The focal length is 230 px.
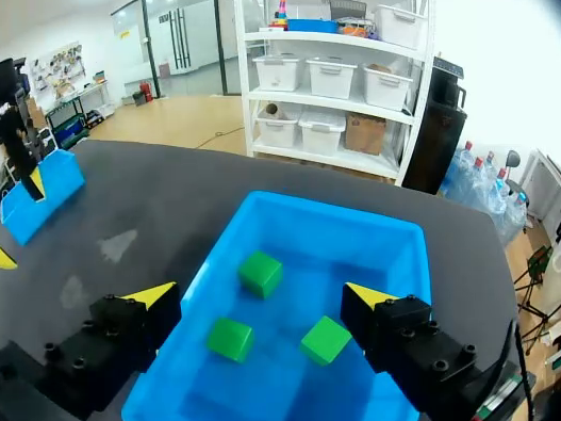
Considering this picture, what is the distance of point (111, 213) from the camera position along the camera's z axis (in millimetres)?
294

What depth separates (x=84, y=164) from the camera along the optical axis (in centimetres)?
41.7

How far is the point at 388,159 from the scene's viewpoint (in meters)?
1.44

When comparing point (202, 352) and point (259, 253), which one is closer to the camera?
point (202, 352)

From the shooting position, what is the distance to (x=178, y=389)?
12.3 centimetres

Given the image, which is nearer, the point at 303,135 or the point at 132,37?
the point at 303,135

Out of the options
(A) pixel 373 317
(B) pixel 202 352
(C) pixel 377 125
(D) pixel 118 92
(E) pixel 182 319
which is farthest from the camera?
(D) pixel 118 92

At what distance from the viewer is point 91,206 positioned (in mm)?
306

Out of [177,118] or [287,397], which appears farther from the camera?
[177,118]

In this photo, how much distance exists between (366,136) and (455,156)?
67.1 cm

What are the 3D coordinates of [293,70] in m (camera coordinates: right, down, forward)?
(0.085, -0.833, 1.162)

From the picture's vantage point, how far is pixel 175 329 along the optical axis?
11.9 cm

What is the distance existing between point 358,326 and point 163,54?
4083 millimetres

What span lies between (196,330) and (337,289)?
0.14 m

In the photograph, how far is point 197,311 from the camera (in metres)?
0.14

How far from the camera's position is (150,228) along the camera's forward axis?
10.78 inches

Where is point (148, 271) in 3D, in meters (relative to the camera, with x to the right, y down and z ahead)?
(-0.154, 0.072, 0.226)

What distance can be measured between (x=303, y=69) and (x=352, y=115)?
450 mm

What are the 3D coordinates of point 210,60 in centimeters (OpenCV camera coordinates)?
(-100.5, -221.3, 265.7)

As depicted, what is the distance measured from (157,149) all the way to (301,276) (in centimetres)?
41.8

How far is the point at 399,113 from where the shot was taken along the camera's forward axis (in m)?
1.08

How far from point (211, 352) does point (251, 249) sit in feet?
0.36

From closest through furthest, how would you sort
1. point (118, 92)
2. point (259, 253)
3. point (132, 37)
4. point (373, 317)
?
1. point (373, 317)
2. point (259, 253)
3. point (132, 37)
4. point (118, 92)
